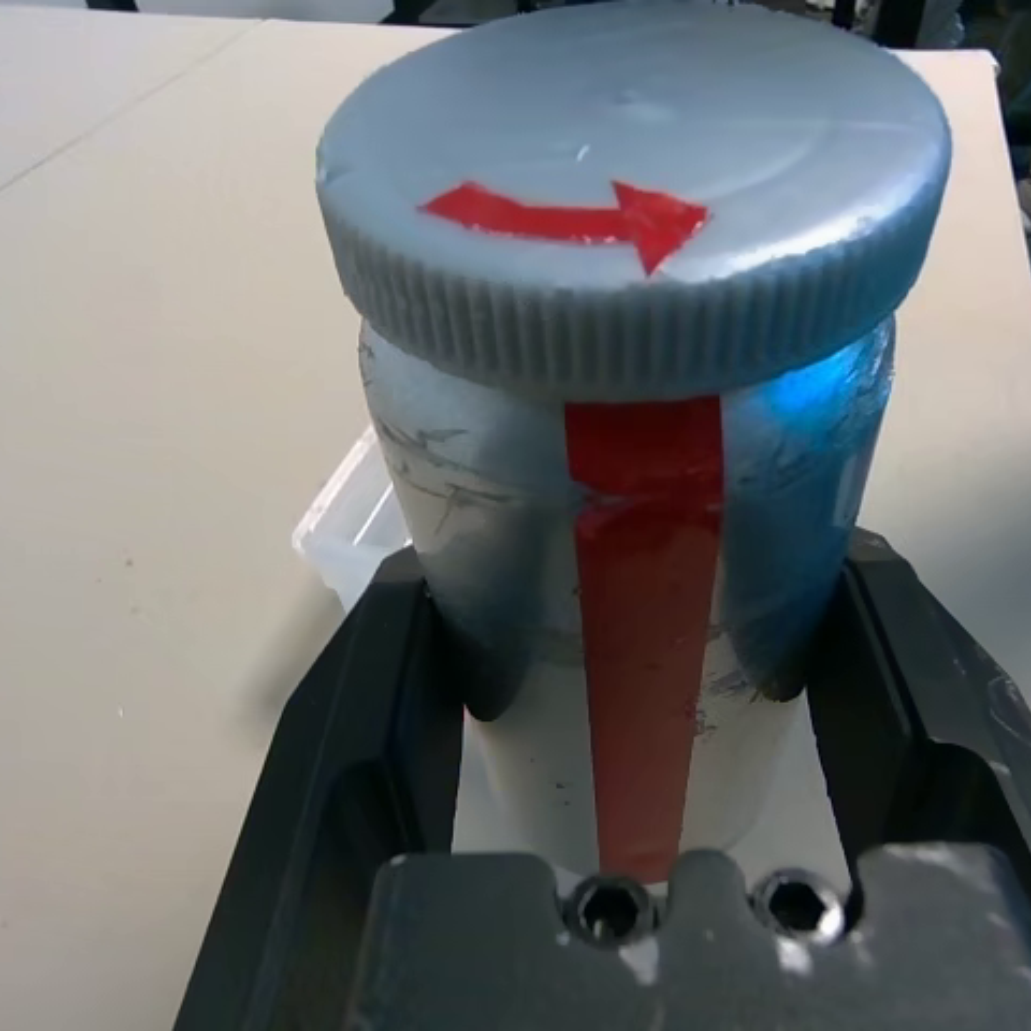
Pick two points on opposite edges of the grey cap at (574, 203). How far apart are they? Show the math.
Physical span: about 4.8 cm
Opposite edges: (324, 217), (944, 184)
Span in the image = sqrt((944 - 324)^2 + (217 - 184)^2) = 621 px
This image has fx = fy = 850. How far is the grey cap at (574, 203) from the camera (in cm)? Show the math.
Distance from the camera = focal length * physical span / span in the image = 850 * 4.8 / 621 = 6.6 cm
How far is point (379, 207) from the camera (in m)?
0.07
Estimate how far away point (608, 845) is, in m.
0.12
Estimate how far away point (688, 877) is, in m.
0.06
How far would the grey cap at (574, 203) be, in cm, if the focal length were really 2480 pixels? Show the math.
Distance from the camera = focal length * physical span / span in the image = 2480 * 4.8 / 621 = 19.2 cm
